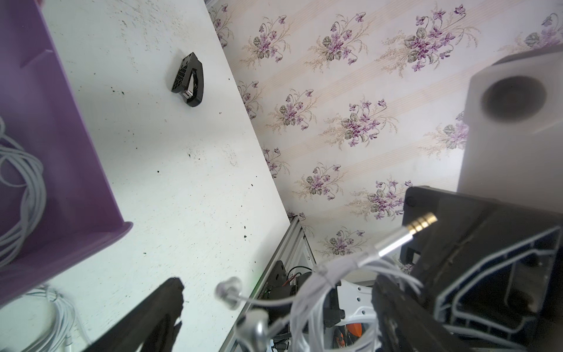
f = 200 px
Is the purple plastic drawer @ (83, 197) sitting left or right of the fingertips? -> Left.
How much approach distance remains between the fingertips and the purple plastic drawer, in millimeters? Say it as you would aloud. -> Sixty-one millimetres.
Need the left-right offset of the small black clip @ (188, 82) wrt the fingertips. [millimeters] Say it as you would aloud. -> Left one hundred sixty-eight millimetres.
vertical distance from gripper axis to the purple plastic drawer (gripper frame), in millimeters? Say it as you would aloud. -> Up eight millimetres.
How far forward of the tool tip is the small black clip @ (188, 82), along the tool axis, in millimeters? Say it as you would aloud. -> Three hundred forty-three millimetres.
Teleop question: on the wrist feed, do I drive up or down to aim at the small black clip @ (188, 82)? -> Up.
